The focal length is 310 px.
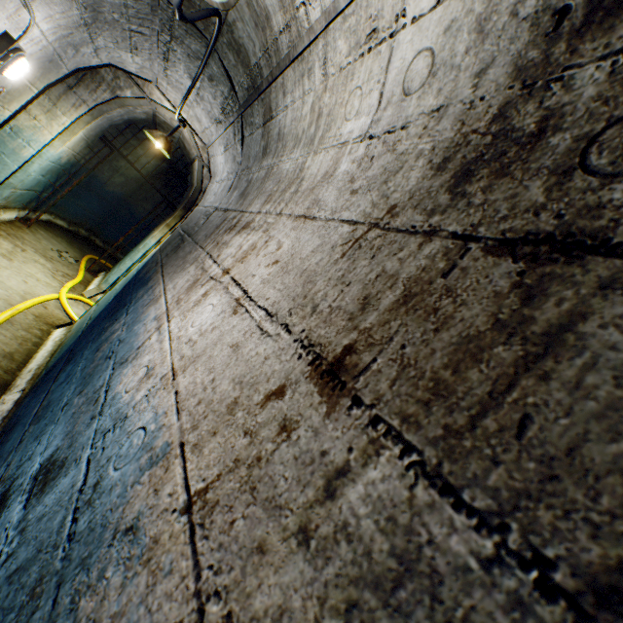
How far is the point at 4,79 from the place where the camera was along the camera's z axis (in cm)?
252

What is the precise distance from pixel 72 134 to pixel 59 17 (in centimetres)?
298

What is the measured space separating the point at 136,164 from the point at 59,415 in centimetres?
831

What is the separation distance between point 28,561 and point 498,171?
133 centimetres

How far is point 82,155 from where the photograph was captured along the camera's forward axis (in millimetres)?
5777

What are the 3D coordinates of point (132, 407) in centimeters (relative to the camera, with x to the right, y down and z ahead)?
(-56, 30, 98)

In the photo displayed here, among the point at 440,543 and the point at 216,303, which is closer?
the point at 440,543

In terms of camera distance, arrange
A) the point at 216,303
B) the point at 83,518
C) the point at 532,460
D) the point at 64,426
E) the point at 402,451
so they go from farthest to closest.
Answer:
the point at 64,426 > the point at 216,303 > the point at 83,518 > the point at 402,451 > the point at 532,460

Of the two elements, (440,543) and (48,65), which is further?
(48,65)

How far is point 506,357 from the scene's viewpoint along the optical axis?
37 cm

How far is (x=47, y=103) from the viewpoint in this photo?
4426mm

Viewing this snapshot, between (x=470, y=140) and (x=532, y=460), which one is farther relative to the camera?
(x=470, y=140)

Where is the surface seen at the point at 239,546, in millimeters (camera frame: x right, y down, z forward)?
(-98, 323, 427)

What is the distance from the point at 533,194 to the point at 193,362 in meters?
0.89

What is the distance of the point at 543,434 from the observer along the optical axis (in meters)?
0.31

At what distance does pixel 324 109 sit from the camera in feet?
4.49

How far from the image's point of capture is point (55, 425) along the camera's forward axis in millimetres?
1357

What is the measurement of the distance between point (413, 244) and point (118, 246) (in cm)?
1050

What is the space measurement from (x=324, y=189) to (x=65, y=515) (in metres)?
1.21

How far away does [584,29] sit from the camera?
53 cm

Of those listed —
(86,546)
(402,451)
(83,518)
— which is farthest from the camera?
(83,518)

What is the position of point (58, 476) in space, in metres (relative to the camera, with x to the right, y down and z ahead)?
(-0.79, 0.51, 0.97)

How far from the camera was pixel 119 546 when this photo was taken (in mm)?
579
